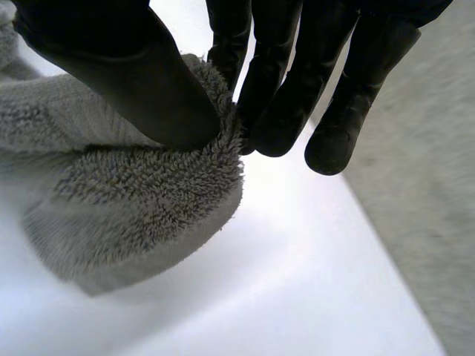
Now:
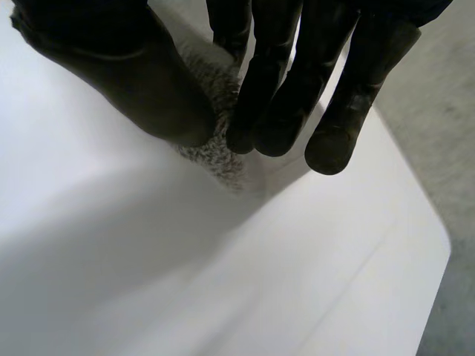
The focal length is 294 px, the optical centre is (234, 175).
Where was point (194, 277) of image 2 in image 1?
out of view
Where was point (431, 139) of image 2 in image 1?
[422, 259]
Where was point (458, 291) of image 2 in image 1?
out of view
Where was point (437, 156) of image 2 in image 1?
[428, 276]
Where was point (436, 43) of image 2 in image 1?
[419, 179]
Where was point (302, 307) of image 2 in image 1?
out of view
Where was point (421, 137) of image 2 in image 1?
[412, 257]
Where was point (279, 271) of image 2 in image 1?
out of view
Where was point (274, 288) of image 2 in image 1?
out of view
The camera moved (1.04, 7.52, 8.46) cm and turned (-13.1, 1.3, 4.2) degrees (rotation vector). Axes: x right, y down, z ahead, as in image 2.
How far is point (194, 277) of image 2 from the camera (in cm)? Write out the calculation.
In image 1: out of view, so can't triangulate
Depth ≈ 22.1 cm
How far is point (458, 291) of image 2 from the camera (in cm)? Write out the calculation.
In image 1: out of view, so can't triangulate
Depth ≈ 59.9 cm
